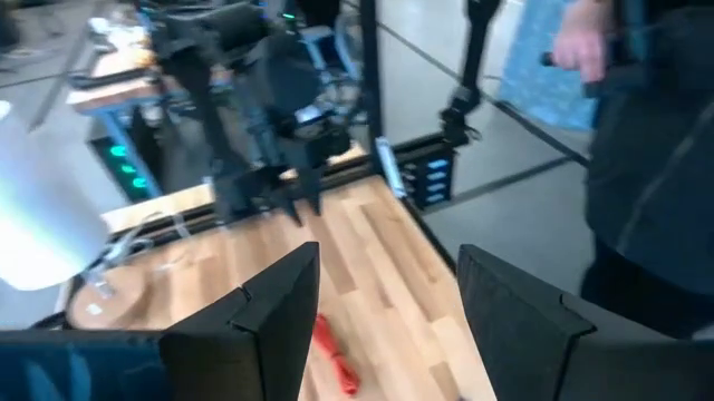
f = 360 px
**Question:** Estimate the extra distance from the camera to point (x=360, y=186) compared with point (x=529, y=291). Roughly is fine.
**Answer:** 87 cm

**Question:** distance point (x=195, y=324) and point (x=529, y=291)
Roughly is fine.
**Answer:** 6 cm

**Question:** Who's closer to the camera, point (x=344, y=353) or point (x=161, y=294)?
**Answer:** point (x=344, y=353)

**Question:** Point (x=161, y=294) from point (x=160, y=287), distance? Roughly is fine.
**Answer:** 2 cm

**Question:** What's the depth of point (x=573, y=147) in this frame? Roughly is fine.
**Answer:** 233 cm

